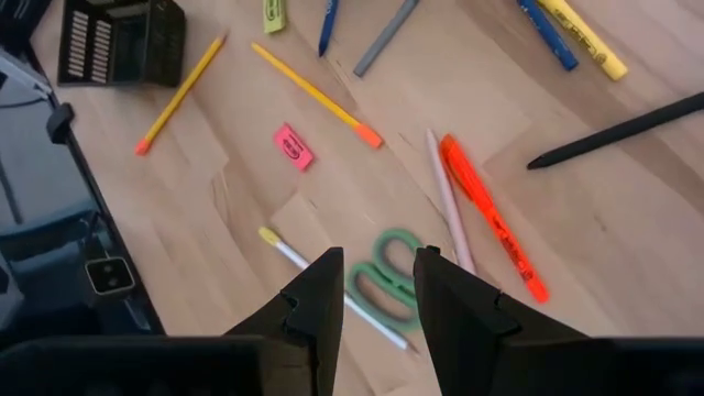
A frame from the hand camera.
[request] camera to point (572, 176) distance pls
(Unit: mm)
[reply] 246 millimeters.
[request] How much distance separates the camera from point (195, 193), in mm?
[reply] 395 millimeters.
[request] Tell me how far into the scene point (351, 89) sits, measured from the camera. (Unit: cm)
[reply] 31.7 centimeters.
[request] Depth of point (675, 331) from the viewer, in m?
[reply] 0.221 meters.
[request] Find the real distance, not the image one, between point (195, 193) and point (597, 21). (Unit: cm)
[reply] 39.0 centimeters.
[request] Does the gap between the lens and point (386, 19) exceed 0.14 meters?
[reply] Yes.
